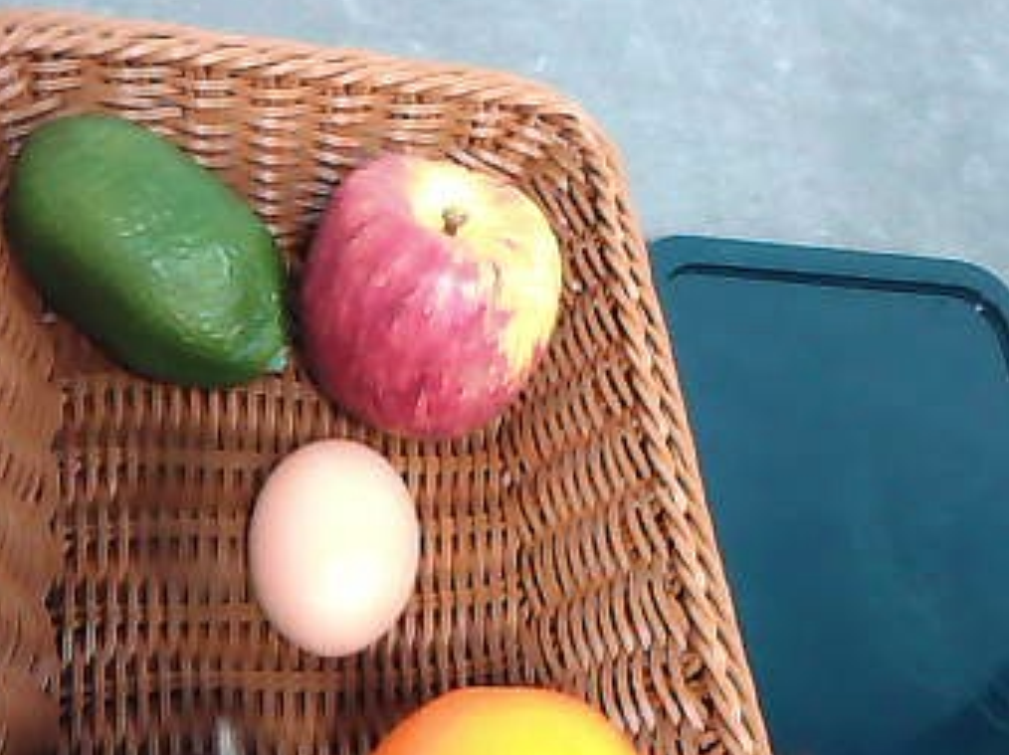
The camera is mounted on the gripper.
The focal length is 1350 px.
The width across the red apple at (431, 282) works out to 6.7 centimetres.
